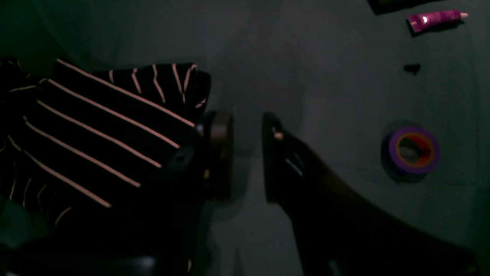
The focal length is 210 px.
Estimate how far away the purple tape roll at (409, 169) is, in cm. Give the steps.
True span ≈ 5.5 cm
Opposite edges: (388, 150), (439, 150)
Span in pixels = 439 − 388 = 51 px
Depth = focal length × true span / span in pixels = 210 × 5.5 / 51 = 22.6 cm
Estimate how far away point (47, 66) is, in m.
0.274
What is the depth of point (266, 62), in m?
0.259
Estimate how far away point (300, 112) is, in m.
0.246
